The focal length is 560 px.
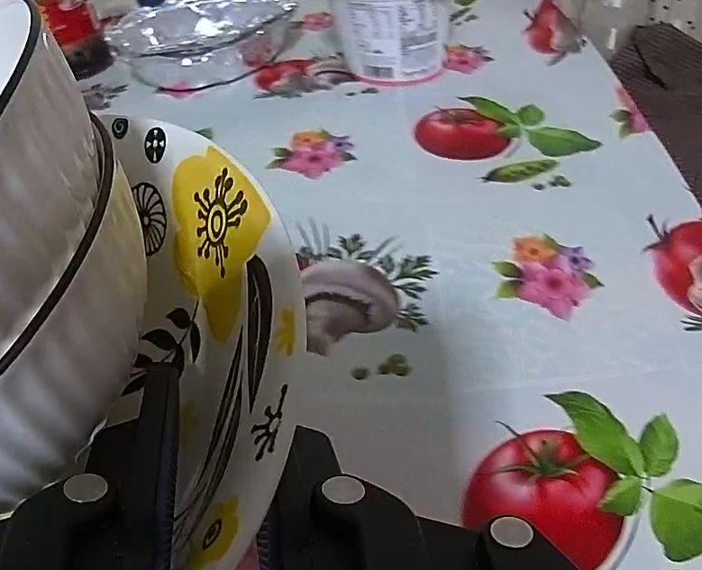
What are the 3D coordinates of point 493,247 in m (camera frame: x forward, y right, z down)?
(0.294, 0.078, -0.019)

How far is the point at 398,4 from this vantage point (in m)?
0.367

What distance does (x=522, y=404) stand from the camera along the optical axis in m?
0.230

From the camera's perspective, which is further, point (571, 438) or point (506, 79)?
point (506, 79)

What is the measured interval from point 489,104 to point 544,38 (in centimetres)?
10.3

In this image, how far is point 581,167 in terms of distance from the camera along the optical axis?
0.336 metres

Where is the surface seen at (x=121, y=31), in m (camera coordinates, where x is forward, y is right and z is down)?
(0.465, -0.214, -0.248)

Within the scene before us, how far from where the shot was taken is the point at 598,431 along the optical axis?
0.712ft

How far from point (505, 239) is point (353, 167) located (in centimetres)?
11.2

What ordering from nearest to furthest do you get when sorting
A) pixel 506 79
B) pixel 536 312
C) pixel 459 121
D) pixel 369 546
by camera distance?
pixel 369 546, pixel 536 312, pixel 459 121, pixel 506 79

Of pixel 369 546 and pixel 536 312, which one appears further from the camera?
pixel 536 312

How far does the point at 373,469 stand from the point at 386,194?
0.173 m

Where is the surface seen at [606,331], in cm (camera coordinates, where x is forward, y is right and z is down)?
(25.1, 12.6, 2.4)

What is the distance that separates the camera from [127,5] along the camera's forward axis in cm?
61.7

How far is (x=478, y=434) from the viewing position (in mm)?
223

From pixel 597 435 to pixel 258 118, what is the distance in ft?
1.057

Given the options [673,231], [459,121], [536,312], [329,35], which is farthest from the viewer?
[329,35]

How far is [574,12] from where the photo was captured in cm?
62.1

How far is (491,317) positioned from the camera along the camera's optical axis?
26.3cm

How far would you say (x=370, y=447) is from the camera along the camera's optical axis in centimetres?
22.2

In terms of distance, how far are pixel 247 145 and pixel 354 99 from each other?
0.313 feet

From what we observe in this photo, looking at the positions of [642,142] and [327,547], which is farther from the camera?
[642,142]

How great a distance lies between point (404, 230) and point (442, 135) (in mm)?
100
